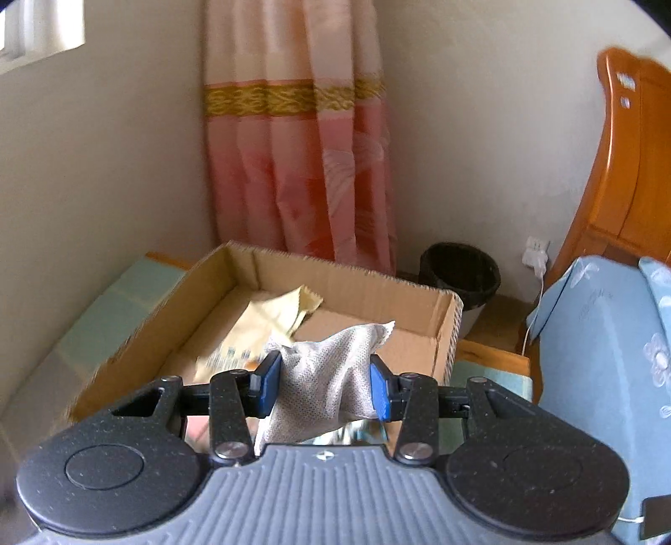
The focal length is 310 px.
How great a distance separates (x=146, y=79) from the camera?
1.164 ft

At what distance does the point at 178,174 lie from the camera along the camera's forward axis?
1.676 feet

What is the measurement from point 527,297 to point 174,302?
3.659 feet

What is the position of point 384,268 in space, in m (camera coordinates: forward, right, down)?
(0.853, 0.161, -0.055)

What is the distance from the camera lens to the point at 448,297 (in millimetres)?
264

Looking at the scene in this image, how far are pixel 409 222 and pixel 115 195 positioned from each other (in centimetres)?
84.2

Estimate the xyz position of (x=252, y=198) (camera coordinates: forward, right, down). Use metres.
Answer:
(0.591, -0.147, -0.177)

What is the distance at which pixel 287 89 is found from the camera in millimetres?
448

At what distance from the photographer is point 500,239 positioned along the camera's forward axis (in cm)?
89.9

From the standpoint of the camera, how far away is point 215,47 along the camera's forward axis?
417 millimetres

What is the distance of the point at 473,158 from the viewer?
770 mm

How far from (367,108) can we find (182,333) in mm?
544

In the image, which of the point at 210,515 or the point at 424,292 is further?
the point at 424,292

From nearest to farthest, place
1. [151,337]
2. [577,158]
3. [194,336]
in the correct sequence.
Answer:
[151,337] < [194,336] < [577,158]

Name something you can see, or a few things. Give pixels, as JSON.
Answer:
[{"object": "open brown cardboard box", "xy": [445, 331]}]

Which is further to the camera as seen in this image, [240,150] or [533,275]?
[533,275]

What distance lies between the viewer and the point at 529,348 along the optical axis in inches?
32.02

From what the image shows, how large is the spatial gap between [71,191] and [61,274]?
11.5 centimetres
